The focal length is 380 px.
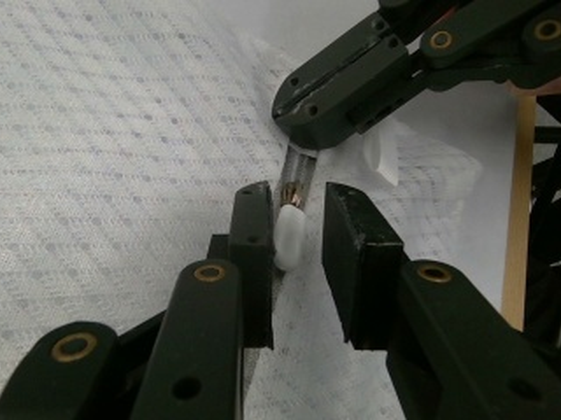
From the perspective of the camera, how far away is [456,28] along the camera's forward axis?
0.097 metres

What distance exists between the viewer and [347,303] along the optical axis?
0.258 feet

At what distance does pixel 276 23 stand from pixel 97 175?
91mm

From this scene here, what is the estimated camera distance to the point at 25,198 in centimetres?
9.2

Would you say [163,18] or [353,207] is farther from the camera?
[163,18]

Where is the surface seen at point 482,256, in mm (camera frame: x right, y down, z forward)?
(80, 18, 155)

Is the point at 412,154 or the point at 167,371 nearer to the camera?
the point at 167,371

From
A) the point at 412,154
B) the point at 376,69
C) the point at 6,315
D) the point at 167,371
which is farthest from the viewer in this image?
the point at 412,154

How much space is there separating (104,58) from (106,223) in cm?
5.2

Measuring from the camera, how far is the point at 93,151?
102 mm

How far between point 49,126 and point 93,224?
0.099ft

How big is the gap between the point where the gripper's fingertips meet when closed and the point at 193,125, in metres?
0.042

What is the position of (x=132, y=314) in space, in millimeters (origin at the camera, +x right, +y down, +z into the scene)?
(-37, 26, 93)

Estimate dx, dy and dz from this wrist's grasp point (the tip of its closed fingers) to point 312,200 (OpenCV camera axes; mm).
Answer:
(7, -5, 14)

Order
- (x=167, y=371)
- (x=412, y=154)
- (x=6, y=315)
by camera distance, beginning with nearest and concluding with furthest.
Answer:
(x=167, y=371) → (x=6, y=315) → (x=412, y=154)

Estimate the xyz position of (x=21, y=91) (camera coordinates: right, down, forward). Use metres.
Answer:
(-0.070, -0.032, 0.099)

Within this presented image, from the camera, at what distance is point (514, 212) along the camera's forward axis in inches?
6.80

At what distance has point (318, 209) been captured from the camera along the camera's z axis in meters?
0.126

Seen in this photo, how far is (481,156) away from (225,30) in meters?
0.123

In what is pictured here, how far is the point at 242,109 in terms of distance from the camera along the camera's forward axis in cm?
12.4

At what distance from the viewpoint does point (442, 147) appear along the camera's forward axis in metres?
0.157

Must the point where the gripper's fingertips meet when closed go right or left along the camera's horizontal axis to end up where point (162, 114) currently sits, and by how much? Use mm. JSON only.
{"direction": "left", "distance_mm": 40}

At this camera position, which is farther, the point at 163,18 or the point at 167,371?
the point at 163,18

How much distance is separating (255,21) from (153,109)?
5.7 cm

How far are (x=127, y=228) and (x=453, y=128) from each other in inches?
5.61

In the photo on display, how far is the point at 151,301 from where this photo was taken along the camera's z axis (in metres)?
0.096

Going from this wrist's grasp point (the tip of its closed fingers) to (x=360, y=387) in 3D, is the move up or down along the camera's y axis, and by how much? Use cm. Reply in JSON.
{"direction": "down", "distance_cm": 5.0}
